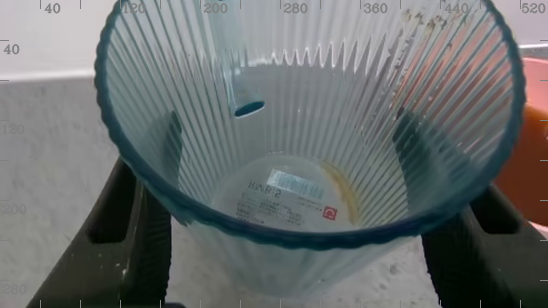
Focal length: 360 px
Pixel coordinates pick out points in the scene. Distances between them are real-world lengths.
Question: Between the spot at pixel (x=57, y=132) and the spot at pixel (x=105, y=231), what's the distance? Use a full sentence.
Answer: The distance separating the spot at pixel (x=57, y=132) and the spot at pixel (x=105, y=231) is roughly 35.8 cm.

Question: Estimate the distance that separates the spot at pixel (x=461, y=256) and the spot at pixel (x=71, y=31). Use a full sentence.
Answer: The distance of the spot at pixel (x=461, y=256) from the spot at pixel (x=71, y=31) is about 41.2 cm.

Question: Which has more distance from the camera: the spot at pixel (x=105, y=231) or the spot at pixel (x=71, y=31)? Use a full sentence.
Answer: Between the spot at pixel (x=71, y=31) and the spot at pixel (x=105, y=231), the more distant from the lens is the spot at pixel (x=71, y=31).

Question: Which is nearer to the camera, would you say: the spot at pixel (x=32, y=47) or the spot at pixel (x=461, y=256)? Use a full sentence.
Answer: Out of the spot at pixel (x=32, y=47) and the spot at pixel (x=461, y=256), closest to the camera is the spot at pixel (x=461, y=256).

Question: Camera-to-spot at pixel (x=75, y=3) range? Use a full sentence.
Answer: Seen from the camera, the spot at pixel (x=75, y=3) lies at a depth of 33.9 cm.

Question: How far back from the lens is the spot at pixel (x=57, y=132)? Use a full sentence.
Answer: Relative to the camera, the spot at pixel (x=57, y=132) sits at a depth of 37.7 cm.

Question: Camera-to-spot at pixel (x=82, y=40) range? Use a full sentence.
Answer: The scene depth at the spot at pixel (x=82, y=40) is 37.7 cm.

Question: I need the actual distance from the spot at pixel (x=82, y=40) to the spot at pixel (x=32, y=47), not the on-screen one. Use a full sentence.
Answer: A straight line from the spot at pixel (x=82, y=40) to the spot at pixel (x=32, y=47) would be 6.1 cm long.

